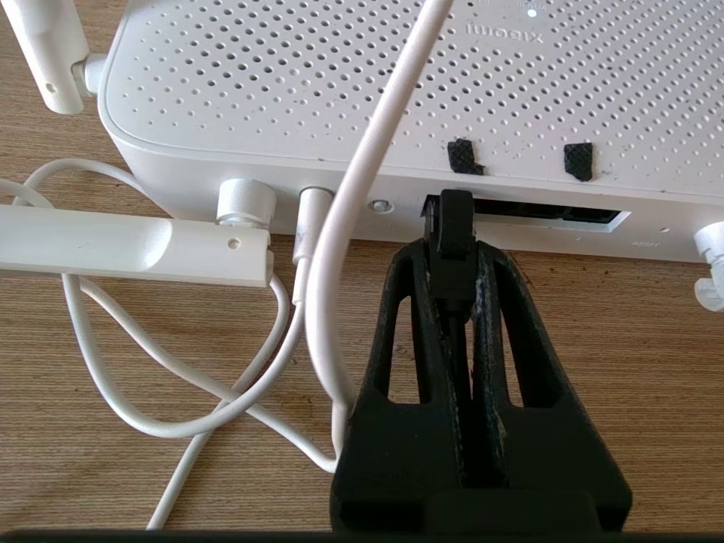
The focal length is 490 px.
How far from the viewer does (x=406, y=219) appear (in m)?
0.144

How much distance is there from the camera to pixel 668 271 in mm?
157

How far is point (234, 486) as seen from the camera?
126mm

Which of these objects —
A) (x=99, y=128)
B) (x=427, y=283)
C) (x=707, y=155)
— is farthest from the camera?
(x=99, y=128)

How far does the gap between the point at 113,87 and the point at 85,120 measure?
0.052m

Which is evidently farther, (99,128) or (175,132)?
(99,128)

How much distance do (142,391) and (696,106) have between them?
179 millimetres

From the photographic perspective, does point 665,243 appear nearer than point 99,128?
Yes

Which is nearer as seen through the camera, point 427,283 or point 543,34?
point 427,283

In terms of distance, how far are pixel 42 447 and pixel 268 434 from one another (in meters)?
0.055

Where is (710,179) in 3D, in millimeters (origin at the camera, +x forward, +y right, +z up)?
(129, 99, 26)

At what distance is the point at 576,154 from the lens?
5.02 inches

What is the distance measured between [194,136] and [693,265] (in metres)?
0.163

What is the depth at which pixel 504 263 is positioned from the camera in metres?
0.112

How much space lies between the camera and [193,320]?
14.4 cm

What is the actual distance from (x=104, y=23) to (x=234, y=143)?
112 mm

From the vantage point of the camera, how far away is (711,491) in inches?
5.04

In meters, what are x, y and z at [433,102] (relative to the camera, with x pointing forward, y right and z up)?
(0.133, 0.020, 0.046)

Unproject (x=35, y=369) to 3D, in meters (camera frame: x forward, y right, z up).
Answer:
(0.137, -0.086, -0.026)

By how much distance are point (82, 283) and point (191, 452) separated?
0.058 metres

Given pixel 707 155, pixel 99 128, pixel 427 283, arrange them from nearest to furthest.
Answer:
1. pixel 427 283
2. pixel 707 155
3. pixel 99 128

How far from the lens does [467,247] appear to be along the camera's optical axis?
11.5 cm

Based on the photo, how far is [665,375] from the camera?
0.465 ft
